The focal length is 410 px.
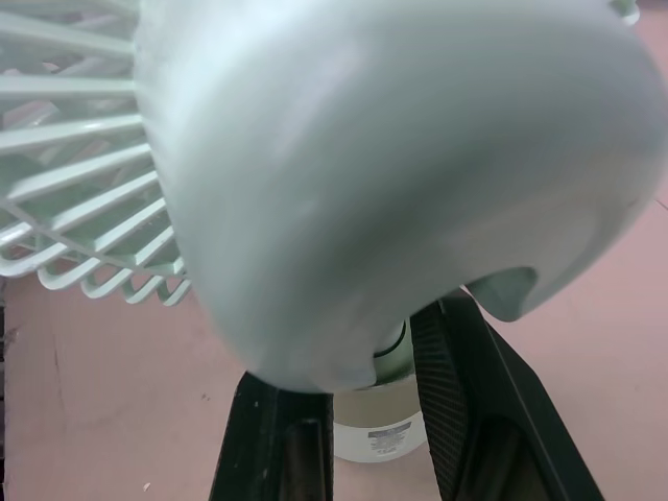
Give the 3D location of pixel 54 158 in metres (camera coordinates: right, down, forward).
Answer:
(-0.041, -0.014, 0.059)

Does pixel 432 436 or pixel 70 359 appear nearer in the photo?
pixel 432 436

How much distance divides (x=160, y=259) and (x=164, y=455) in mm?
162

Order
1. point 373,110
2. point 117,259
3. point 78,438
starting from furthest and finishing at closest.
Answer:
point 78,438 > point 117,259 > point 373,110

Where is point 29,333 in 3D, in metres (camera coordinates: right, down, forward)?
(-0.178, 0.047, 0.238)

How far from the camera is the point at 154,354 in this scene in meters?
0.221

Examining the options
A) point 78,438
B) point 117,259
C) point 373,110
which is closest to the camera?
point 373,110

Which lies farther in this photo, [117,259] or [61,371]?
[61,371]

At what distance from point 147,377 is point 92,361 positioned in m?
0.036

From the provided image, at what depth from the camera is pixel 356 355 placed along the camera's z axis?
62 mm

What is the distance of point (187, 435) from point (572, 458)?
18.6 cm

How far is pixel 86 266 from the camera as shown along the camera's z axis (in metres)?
0.068

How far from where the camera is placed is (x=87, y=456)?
0.198 meters

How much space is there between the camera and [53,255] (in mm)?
63

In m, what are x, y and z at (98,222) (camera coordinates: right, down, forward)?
(-0.037, -0.005, 0.064)

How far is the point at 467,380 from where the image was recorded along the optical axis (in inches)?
2.45

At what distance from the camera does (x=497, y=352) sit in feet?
0.217

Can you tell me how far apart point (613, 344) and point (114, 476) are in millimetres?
245

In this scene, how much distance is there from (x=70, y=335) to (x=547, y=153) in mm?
263

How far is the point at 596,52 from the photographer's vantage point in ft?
0.163

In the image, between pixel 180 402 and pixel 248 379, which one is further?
pixel 180 402

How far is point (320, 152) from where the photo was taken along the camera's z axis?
0.146 ft

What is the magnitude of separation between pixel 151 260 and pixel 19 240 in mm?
19
